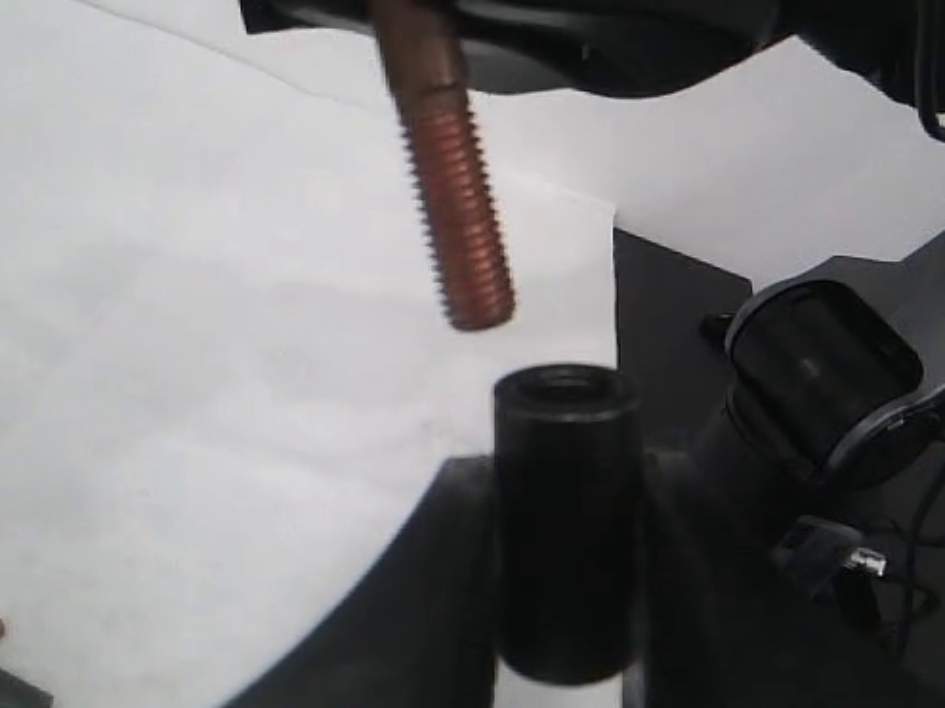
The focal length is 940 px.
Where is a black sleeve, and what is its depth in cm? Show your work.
Position in the image: (566, 520)
Opposite edges: (567, 363), (567, 686)
Size in pixels = 686 - 363 = 323 px
True size ≈ 3.5 cm
Distance from the camera = focal length · true size / size in pixels = 940 · 3.5 / 323 = 10.2 cm
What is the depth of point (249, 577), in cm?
40.0
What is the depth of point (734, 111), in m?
0.691
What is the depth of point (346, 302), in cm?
55.8
